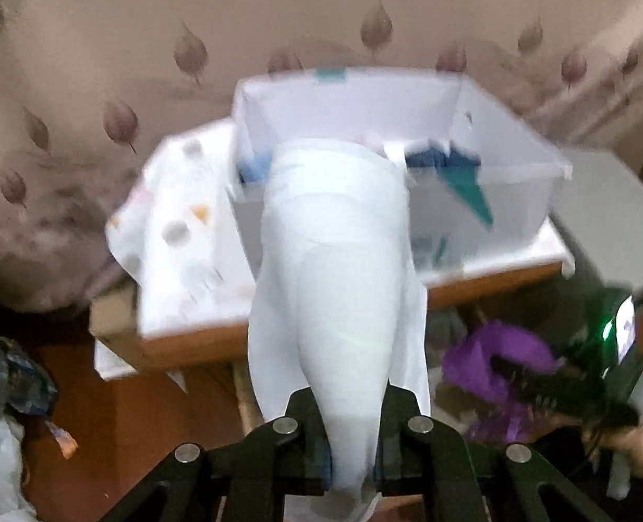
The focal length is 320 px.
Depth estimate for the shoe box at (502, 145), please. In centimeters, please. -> Around 31.2 cm.
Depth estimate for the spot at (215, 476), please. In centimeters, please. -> Around 6.1 cm.
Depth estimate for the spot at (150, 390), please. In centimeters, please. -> Around 68.5 cm.
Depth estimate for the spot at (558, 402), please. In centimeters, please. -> Around 19.5 cm.
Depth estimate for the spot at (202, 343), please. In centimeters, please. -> Around 25.8 cm.
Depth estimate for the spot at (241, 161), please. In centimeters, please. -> Around 25.7 cm.
